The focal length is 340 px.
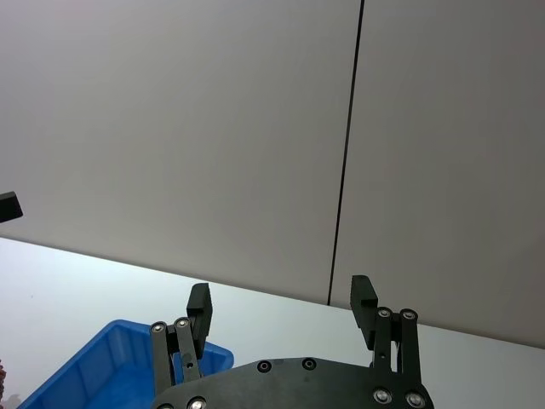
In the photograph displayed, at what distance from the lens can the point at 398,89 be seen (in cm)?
44.2

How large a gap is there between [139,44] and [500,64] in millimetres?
499

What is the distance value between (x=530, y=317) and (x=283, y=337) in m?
0.38

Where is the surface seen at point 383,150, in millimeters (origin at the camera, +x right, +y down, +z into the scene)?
(160, -77, 477)

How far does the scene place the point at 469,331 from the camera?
548mm

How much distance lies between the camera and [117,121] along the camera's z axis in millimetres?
575

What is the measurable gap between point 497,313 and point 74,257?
2.547ft

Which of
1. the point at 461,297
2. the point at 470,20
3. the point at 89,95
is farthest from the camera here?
the point at 89,95

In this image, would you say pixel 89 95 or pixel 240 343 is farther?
pixel 89 95

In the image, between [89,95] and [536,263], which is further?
[89,95]

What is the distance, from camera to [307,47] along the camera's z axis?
1.488ft

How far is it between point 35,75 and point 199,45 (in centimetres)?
32.2

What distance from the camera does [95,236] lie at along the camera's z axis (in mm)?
691

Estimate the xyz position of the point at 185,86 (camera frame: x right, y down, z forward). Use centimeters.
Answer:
(-13.3, -18.4, 52.0)

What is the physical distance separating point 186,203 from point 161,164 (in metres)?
0.08

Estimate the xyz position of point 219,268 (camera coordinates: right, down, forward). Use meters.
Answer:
(-0.098, 0.122, 0.638)

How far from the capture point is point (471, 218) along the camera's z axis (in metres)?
0.48

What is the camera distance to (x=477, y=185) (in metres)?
0.46

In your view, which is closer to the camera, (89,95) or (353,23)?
(353,23)

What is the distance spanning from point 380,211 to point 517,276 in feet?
0.72

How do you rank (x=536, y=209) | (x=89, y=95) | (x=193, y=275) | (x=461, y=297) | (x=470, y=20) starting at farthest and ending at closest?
(x=193, y=275), (x=89, y=95), (x=461, y=297), (x=536, y=209), (x=470, y=20)

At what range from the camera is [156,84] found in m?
0.53

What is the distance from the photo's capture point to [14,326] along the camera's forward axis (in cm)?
52.6
